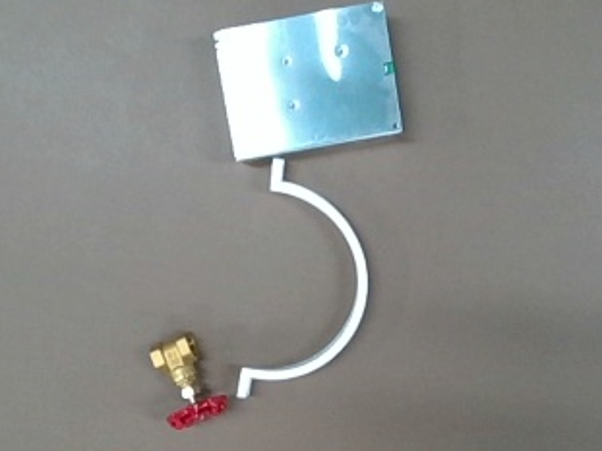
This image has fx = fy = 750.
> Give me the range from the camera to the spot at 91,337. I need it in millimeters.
638 mm
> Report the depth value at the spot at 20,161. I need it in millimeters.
632 mm
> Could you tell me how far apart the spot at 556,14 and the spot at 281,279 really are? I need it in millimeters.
303 mm
